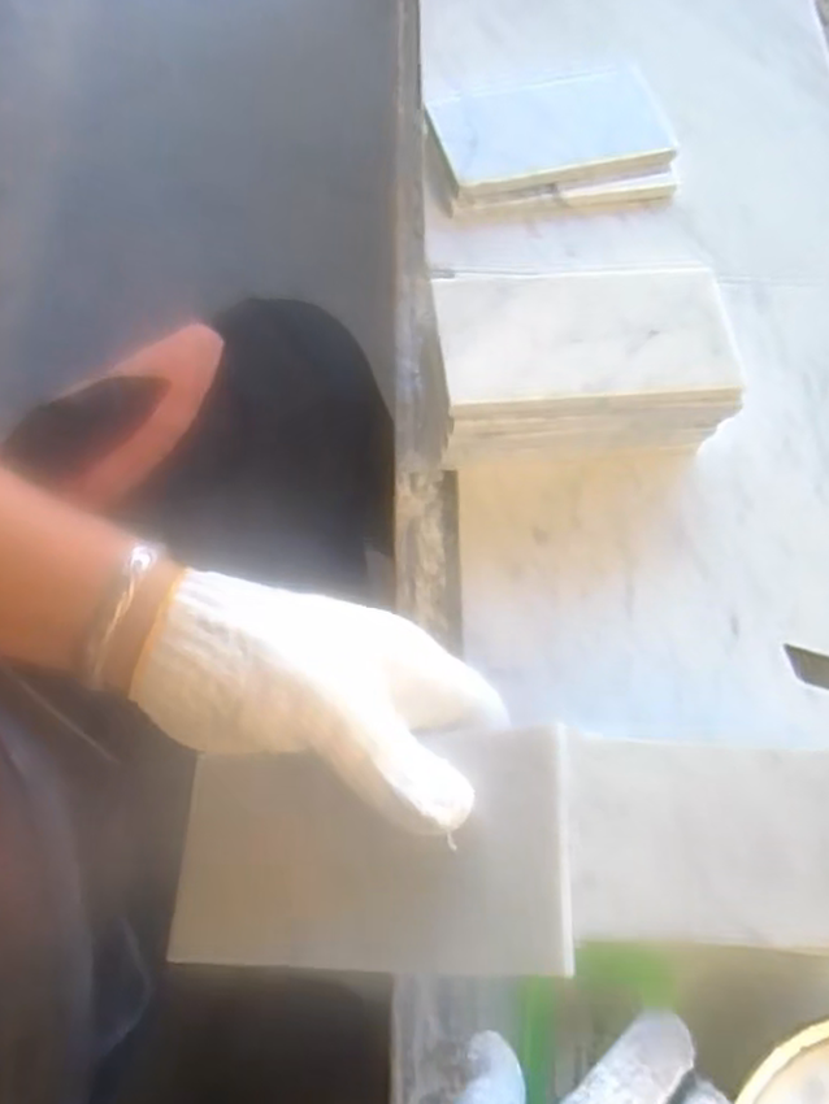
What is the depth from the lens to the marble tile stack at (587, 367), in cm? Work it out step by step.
Opposite edges: (442, 371), (735, 347)
Actual size across the line of sight ~ 16.2 cm
Apparent size = sqrt((735 - 442)**2 + (371 - 347)**2) = 294 px
Focal length ~ 860 px
Distance from the camera = focal length * actual size / apparent size = 860 * 16.2 / 294 = 47.4 cm
